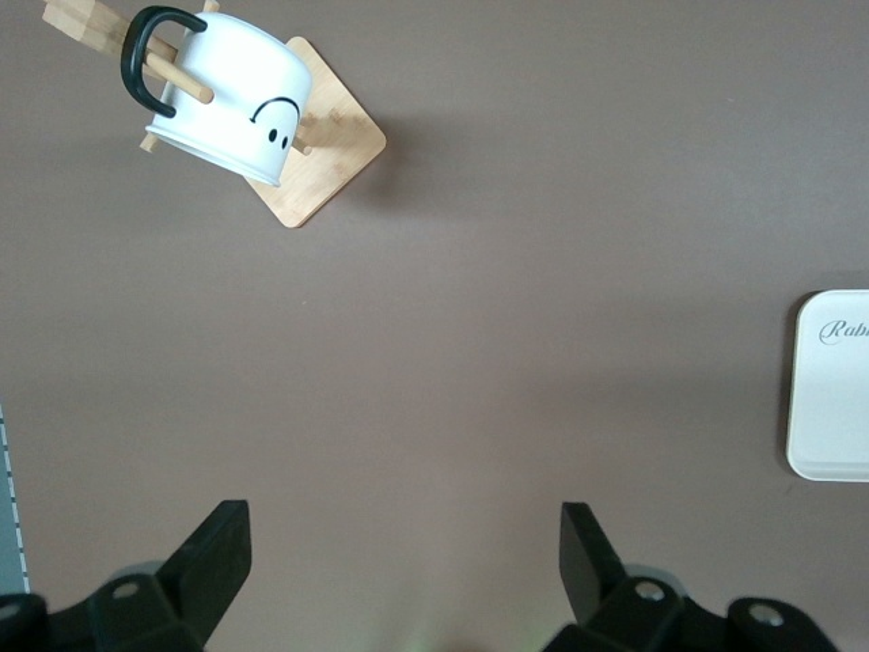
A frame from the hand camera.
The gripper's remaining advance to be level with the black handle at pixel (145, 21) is 16.4 cm.
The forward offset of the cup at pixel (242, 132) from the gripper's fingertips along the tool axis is 19.5 cm.
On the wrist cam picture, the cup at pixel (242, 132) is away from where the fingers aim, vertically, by 17.6 cm up.
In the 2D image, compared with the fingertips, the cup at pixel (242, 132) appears higher.
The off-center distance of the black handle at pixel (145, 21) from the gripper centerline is 16.3 cm left.
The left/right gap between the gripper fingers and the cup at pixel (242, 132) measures 11.9 cm left.
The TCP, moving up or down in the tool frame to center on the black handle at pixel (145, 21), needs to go 23.2 cm up.
